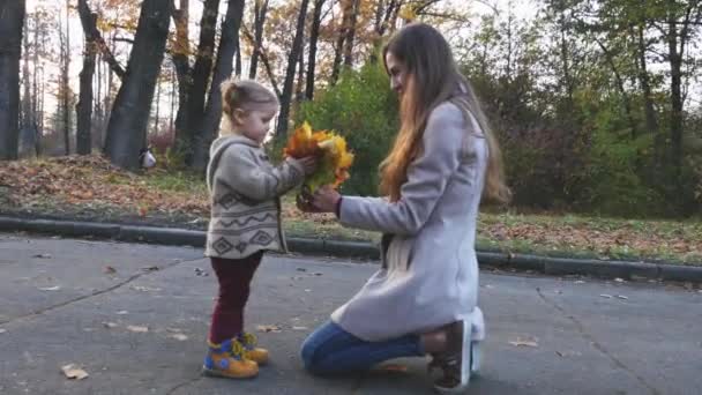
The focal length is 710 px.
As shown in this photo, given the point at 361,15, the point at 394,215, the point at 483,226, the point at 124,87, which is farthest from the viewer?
the point at 361,15

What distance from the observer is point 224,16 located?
18719mm

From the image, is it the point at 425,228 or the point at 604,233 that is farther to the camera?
the point at 604,233

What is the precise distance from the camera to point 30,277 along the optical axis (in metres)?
5.30

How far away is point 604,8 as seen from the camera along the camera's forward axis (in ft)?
68.5

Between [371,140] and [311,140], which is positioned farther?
[371,140]

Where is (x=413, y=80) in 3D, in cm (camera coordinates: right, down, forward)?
(28, -51, 309)

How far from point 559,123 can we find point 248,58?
20.4 m

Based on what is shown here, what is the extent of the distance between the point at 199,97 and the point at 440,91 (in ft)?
61.2

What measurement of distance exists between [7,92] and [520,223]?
36.7 feet

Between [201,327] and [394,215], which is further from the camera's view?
[201,327]

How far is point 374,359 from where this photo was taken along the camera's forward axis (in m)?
3.15

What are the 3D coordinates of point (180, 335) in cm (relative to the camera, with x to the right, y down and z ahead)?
(-94, 76, 390)

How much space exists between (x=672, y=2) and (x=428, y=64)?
1892cm

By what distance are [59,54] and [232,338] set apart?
5162 cm

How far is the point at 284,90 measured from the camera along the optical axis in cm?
2734

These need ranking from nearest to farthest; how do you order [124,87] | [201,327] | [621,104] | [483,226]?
[201,327], [483,226], [124,87], [621,104]

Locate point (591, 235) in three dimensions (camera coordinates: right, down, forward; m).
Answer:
(3.37, 0.53, 9.87)

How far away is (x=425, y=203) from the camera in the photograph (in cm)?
296

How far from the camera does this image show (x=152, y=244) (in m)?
7.77

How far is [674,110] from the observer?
21078 mm

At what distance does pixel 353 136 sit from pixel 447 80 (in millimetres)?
12158

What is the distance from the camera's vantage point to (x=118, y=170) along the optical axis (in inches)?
529
